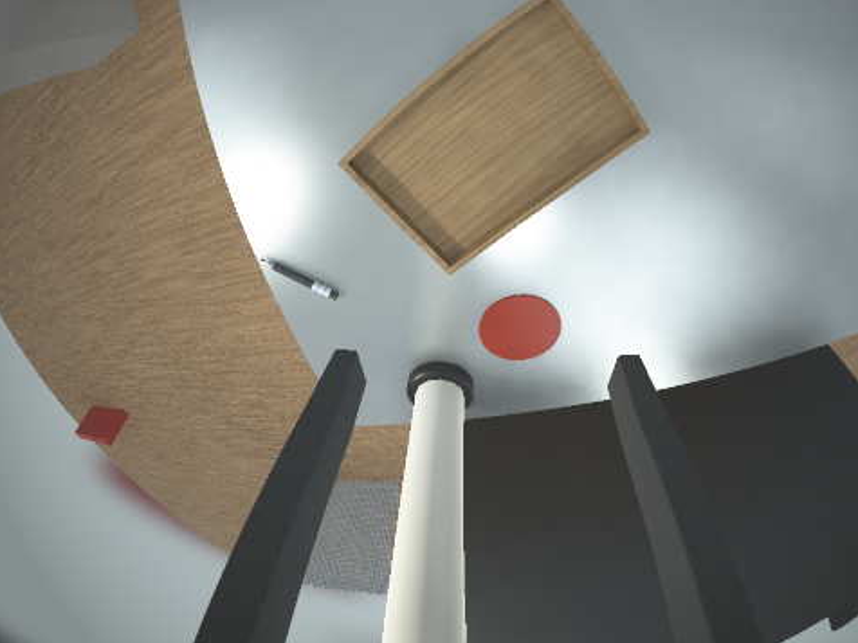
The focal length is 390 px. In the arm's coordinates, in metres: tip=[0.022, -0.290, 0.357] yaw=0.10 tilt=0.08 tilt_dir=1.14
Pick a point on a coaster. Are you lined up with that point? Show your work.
Coaster: at (520, 326)
Where the gripper would land: (478, 141)
Error right in the image ~ 0.050 m
Error up in the image ~ -0.213 m
Image right, in the arm's axes = (cos(yaw), sin(yaw)) = (cos(0.10), sin(0.10)) = (0.995, 0.100)
Image up, in the arm's axes = (-sin(yaw), cos(yaw)) = (-0.100, 0.995)
Move = error right * image right + error up * image up = 0.050 * (0.995, 0.100) + (-0.213) * (-0.100, 0.995) = (0.071, -0.207) m
Goal = tip + move = (0.022, -0.290) + (0.071, -0.207) = (0.093, -0.497) m
Distance to move = sqrt(0.071**2 + (-0.207)**2) = 0.219 m
Lined up (within 0.02 m)? 0.219 >= 0.02, so no
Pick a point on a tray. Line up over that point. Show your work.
Tray: at (496, 134)
Where the gripper would land: (478, 141)
Error right in the image ~ 0.016 m
Error up in the image ~ 0.007 m
Image right, in the arm's axes = (cos(yaw), sin(yaw)) = (cos(0.10), sin(0.10)) = (0.995, 0.100)
Image up, in the arm's axes = (-sin(yaw), cos(yaw)) = (-0.100, 0.995)
Move = error right * image right + error up * image up = 0.016 * (0.995, 0.100) + 0.007 * (-0.100, 0.995) = (0.015, 0.009) m
Goal = tip + move = (0.022, -0.290) + (0.015, 0.009) = (0.037, -0.281) m
Distance to move = sqrt(0.015**2 + 0.009**2) = 0.017 m
Lined up before moving (within 0.02 m)? 0.017 < 0.02, so yes
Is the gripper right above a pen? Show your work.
Pen: at (301, 280)
Where the gripper would land: (478, 141)
Error right in the image ~ -0.199 m
Error up in the image ~ -0.144 m
Image right, in the arm's axes = (cos(yaw), sin(yaw)) = (cos(0.10), sin(0.10)) = (0.995, 0.100)
Image up, in the arm's axes = (-sin(yaw), cos(yaw)) = (-0.100, 0.995)
Move = error right * image right + error up * image up = -0.199 * (0.995, 0.100) + (-0.144) * (-0.100, 0.995) = (-0.184, -0.163) m
Goal = tip + move = (0.022, -0.290) + (-0.184, -0.163) = (-0.162, -0.453) m
Distance to move = sqrt((-0.184)**2 + (-0.163)**2) = 0.246 m
Lined up (within 0.02 m)? 0.246 >= 0.02, so no
